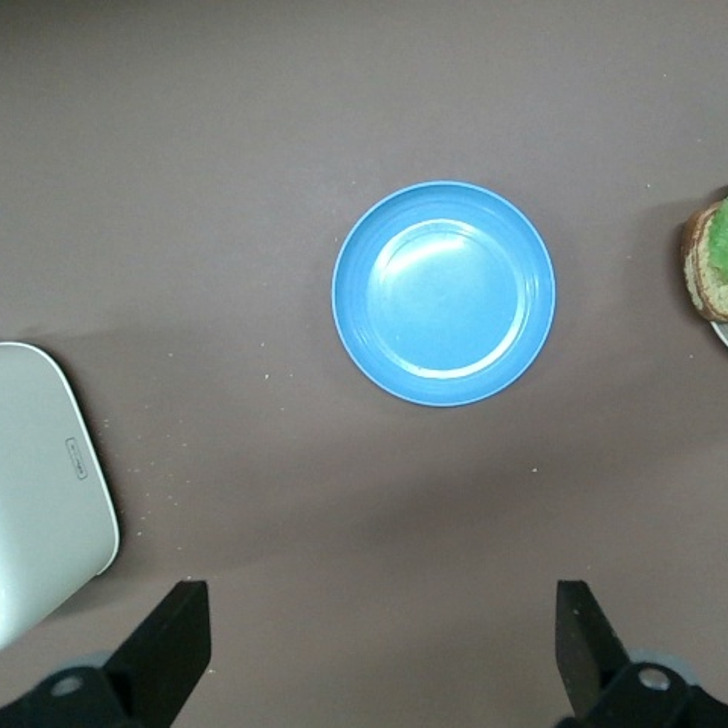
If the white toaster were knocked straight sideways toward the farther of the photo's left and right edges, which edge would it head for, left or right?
right
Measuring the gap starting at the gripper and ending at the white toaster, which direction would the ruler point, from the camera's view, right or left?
left
